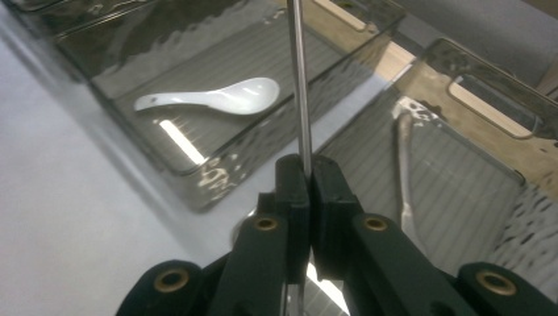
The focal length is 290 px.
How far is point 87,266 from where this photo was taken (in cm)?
20.2

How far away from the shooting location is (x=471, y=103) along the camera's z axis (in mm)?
278

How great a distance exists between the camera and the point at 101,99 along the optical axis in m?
0.186

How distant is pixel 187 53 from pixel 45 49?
0.143m

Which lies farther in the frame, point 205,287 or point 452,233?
point 452,233

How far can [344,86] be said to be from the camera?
0.908ft

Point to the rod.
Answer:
(296, 79)

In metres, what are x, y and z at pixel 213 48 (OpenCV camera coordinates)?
(-0.072, -0.125, 0.321)

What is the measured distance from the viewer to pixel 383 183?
0.858ft

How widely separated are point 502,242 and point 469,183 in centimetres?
5.9

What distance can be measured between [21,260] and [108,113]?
0.133 m

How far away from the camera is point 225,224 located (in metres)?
0.228

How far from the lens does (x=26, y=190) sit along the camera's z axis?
0.734ft

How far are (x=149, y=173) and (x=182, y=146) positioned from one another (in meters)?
0.035

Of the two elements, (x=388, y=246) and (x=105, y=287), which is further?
(x=105, y=287)

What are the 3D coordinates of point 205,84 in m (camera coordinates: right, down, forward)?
(-0.074, -0.076, 0.294)

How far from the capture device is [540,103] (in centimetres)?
24.4

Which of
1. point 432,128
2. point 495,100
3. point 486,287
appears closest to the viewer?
point 486,287
